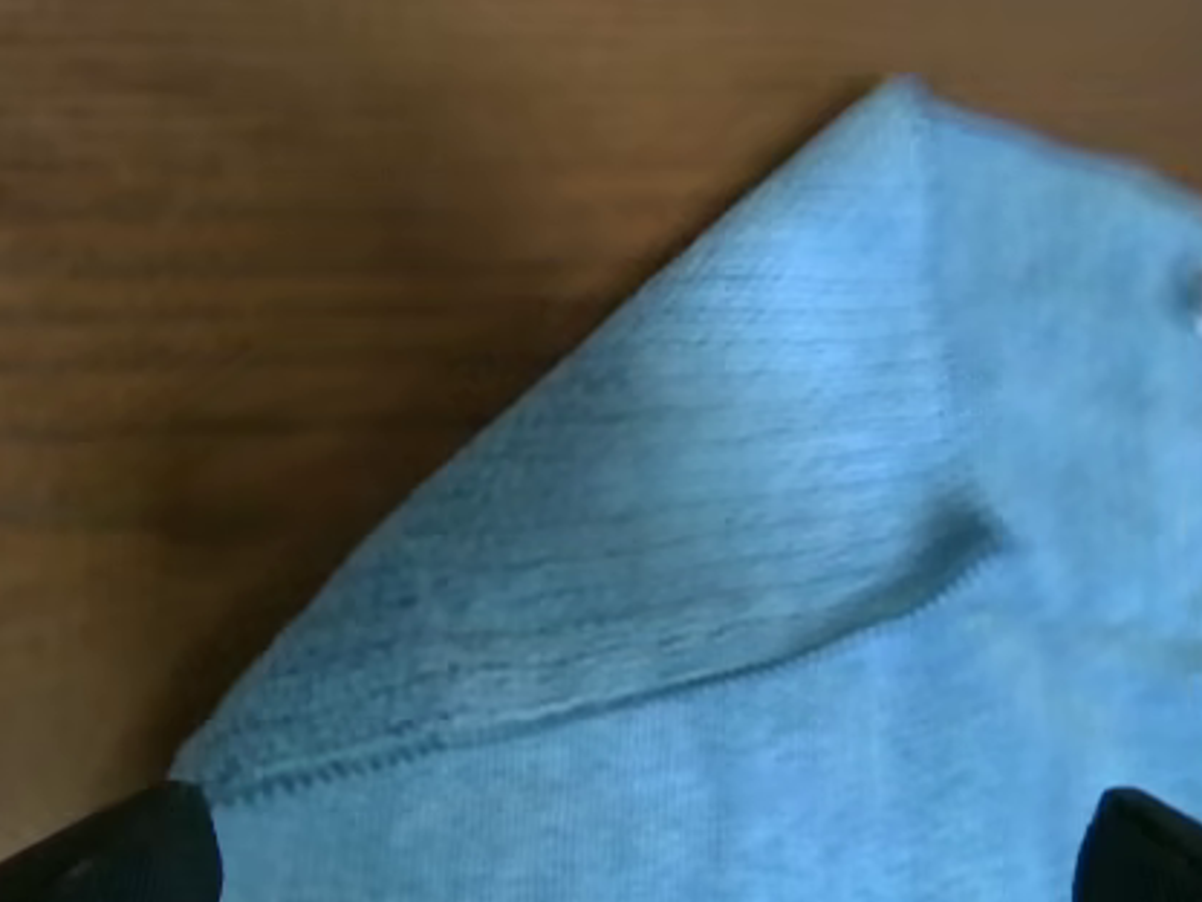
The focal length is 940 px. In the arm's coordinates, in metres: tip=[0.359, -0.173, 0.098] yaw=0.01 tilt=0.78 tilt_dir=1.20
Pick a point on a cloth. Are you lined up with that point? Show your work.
Cloth: at (668, 747)
Where the gripper would land, going straight down: (451, 790)
Error right in the image ≈ 0.048 m
Error up in the image ≈ 0.010 m
Image right, in the arm's axes = (cos(yaw), sin(yaw)) = (cos(0.01), sin(0.01)) = (1.000, 0.010)
Image up, in the arm's axes = (-sin(yaw), cos(yaw)) = (-0.010, 1.000)
Move = error right * image right + error up * image up = 0.048 * (1.000, 0.010) + 0.010 * (-0.010, 1.000) = (0.048, 0.010) m
Goal = tip + move = (0.359, -0.173) + (0.048, 0.010) = (0.407, -0.163) m
Distance to move = sqrt(0.048^2 + 0.010^2) = 0.049 m
Lined up (within 0.02 m)? 0.049 >= 0.02, so no
